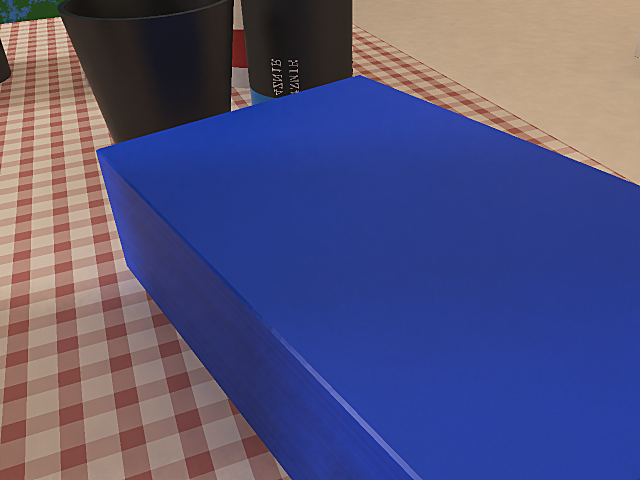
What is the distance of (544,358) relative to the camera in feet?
0.420

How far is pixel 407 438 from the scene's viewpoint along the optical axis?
112 millimetres

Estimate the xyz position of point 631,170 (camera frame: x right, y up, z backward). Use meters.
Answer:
(0.909, 0.203, -1.739)

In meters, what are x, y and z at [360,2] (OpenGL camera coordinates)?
(0.244, 1.433, -3.599)

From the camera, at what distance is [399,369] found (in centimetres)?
12.7

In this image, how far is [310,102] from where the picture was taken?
256mm

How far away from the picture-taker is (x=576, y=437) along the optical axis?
0.365ft

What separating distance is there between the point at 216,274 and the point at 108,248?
0.130 m

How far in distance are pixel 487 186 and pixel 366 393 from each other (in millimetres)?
95

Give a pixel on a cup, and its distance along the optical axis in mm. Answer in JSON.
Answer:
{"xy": [153, 60], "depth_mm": 272}

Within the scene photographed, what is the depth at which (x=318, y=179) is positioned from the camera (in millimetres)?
198

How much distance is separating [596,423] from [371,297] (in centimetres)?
5.6

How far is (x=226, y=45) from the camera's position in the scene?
0.296 metres

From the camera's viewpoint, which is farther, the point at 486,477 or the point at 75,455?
the point at 75,455

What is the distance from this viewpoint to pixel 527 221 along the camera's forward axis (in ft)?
0.567

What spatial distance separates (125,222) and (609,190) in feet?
0.556

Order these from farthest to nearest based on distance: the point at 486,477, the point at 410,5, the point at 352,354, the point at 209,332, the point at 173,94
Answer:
the point at 410,5 → the point at 173,94 → the point at 209,332 → the point at 352,354 → the point at 486,477

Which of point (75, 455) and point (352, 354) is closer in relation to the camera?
point (352, 354)
